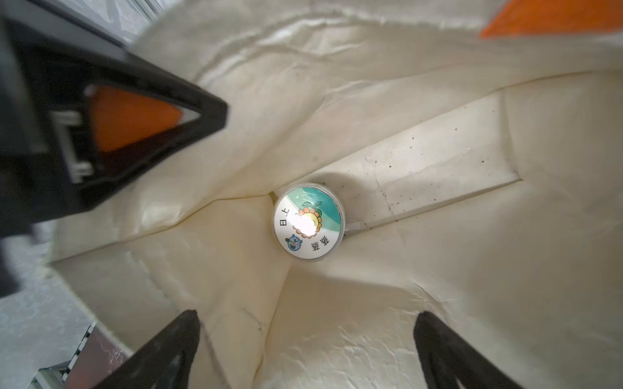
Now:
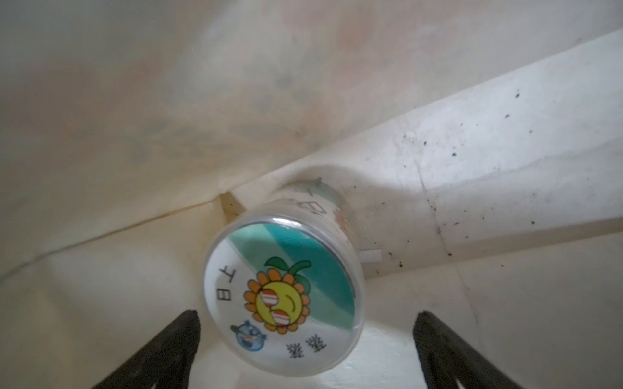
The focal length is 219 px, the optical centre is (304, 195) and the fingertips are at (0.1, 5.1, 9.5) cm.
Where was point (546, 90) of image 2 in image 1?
[425, 135]
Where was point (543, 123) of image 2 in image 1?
[426, 150]
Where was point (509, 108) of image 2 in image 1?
[411, 144]
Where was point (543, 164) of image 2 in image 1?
[429, 168]
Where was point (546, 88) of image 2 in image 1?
[424, 135]
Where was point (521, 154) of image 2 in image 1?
[419, 164]
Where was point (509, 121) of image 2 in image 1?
[412, 150]
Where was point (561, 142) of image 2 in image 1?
[434, 158]
